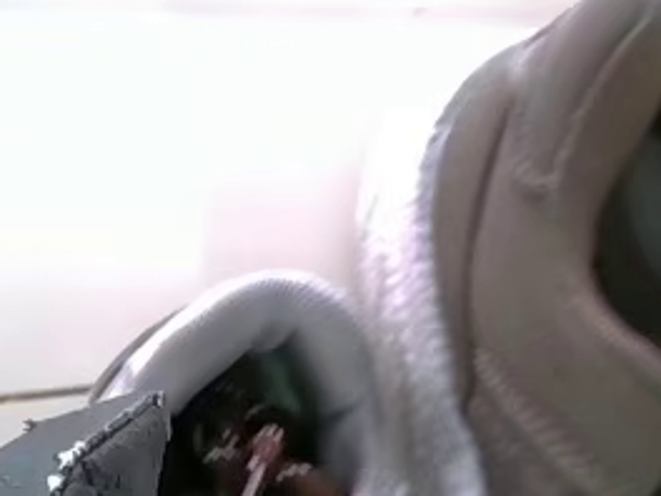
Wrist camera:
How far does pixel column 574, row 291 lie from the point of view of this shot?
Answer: The camera is 16.1 centimeters from pixel column 574, row 291.
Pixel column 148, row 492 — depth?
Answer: Roughly 9.7 centimeters from the viewpoint.
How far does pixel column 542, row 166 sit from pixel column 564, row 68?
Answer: Roughly 1.7 centimeters in a straight line.
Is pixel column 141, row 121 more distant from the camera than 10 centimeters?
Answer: yes
